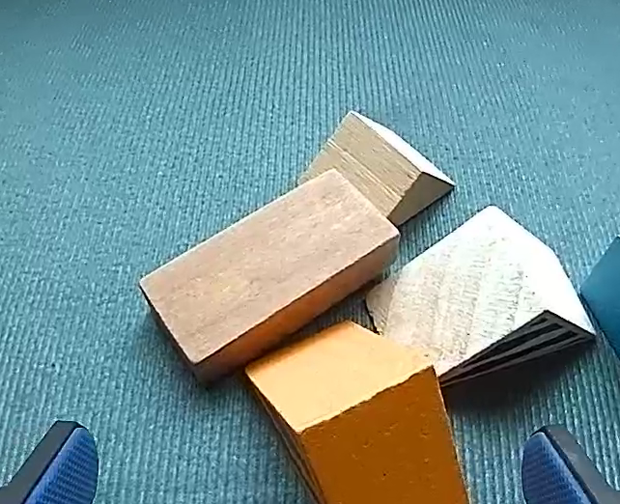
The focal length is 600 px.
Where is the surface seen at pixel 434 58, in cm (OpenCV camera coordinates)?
(4.8, -7.4, 21.6)

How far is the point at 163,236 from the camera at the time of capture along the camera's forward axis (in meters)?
0.164

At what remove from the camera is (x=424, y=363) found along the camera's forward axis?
11.2cm

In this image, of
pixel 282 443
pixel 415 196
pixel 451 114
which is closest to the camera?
pixel 282 443

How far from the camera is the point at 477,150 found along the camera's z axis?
7.35 inches

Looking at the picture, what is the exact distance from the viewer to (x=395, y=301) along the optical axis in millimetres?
144

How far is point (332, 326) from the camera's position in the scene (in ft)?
0.477

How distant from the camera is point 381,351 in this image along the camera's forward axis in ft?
0.401

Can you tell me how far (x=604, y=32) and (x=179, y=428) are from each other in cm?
24.3

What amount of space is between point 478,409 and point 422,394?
3.3 centimetres

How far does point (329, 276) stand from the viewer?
13.8 centimetres

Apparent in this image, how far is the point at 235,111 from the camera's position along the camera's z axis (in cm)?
19.5

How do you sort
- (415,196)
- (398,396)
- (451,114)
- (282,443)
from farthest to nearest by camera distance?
(451,114)
(415,196)
(282,443)
(398,396)

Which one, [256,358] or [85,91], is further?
[85,91]

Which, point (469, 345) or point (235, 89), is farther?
point (235, 89)

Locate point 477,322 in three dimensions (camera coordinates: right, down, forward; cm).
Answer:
(3.7, 1.6, 12.8)

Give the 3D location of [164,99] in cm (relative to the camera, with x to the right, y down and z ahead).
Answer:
(-5.1, -5.3, 19.9)

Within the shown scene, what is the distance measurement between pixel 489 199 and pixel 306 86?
0.076 metres

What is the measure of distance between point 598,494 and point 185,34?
0.696 ft

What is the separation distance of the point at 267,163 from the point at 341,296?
0.056 meters

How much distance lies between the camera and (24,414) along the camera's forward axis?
0.429 ft

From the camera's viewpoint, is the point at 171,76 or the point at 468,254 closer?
the point at 468,254

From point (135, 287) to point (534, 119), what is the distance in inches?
5.71
